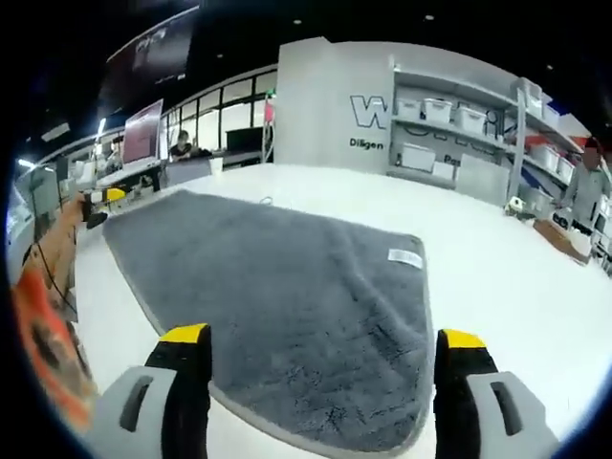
pixel [146, 275] z-depth:
0.209 meters
pixel [168, 282] depth from viewpoint:
0.206 meters
distance between pixel [231, 266] and pixel [146, 275]:
0.138 meters
real distance pixel [297, 239] to pixel [168, 282]:
0.205 meters
distant one of pixel [244, 272], pixel [297, 305]:
Pixel [244, 272]
pixel [231, 266] camera depth:
0.249 meters
depth margin pixel [385, 93] over pixel [297, 239]:
1.742 meters
